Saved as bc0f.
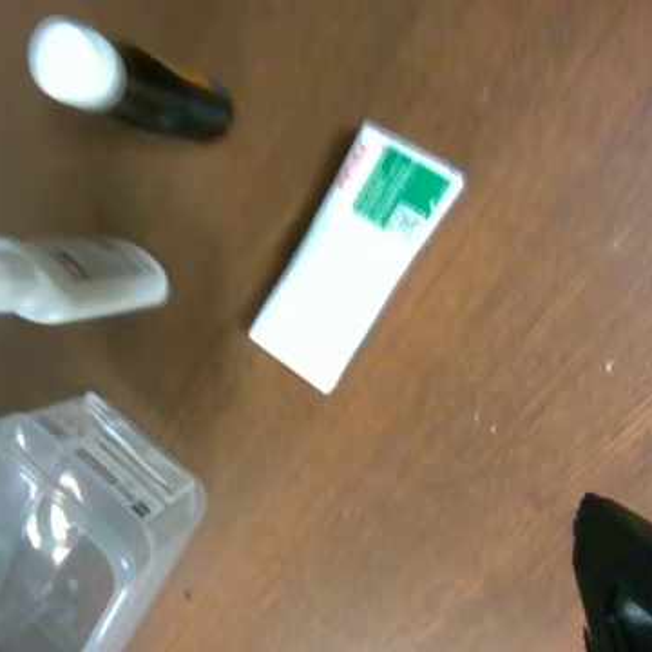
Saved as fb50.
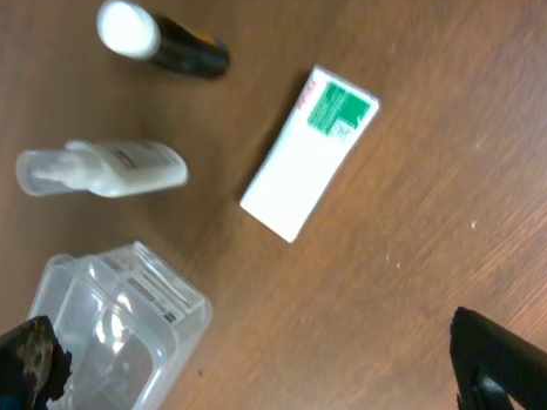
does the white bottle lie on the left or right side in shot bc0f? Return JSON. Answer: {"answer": "left"}
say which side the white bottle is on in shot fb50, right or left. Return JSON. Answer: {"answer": "left"}
